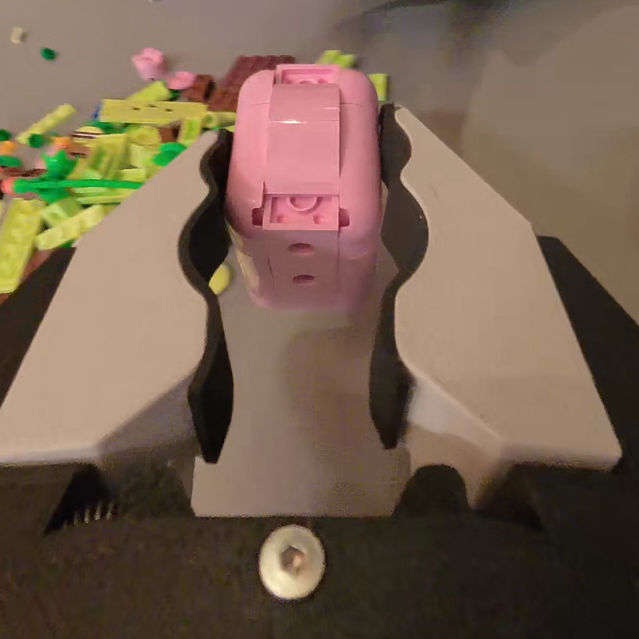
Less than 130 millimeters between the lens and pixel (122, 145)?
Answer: No
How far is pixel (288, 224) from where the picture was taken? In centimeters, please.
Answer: 11.4 centimeters
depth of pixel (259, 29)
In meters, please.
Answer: 0.289 meters
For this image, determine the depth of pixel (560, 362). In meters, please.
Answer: 0.078 meters
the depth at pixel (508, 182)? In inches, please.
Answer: 8.6 inches
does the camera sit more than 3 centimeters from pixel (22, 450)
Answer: Yes
